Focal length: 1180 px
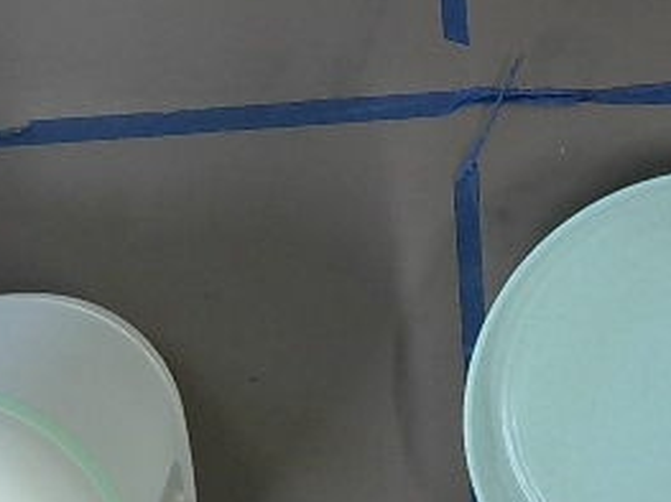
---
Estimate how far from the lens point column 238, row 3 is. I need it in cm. 46.2
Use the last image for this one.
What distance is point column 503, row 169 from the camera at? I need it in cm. 47.3
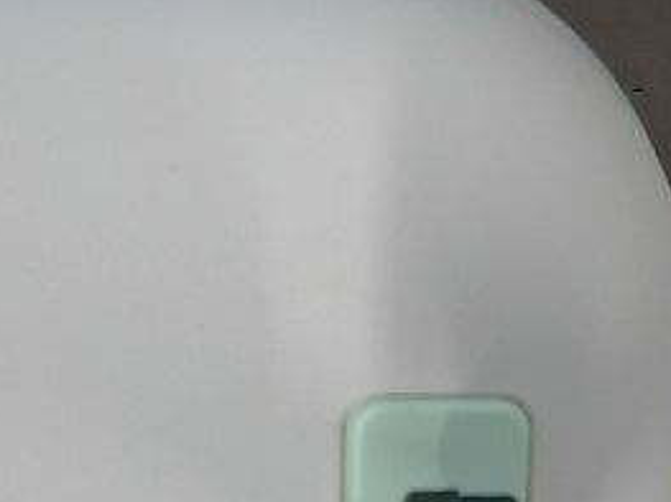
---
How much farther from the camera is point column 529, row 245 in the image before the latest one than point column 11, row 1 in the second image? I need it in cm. 31.8
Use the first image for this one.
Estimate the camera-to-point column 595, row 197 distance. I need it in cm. 47.4
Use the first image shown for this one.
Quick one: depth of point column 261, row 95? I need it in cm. 47.0
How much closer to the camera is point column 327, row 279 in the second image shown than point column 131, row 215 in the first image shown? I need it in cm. 32.2
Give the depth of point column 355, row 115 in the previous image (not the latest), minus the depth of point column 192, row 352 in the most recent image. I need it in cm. 30.6
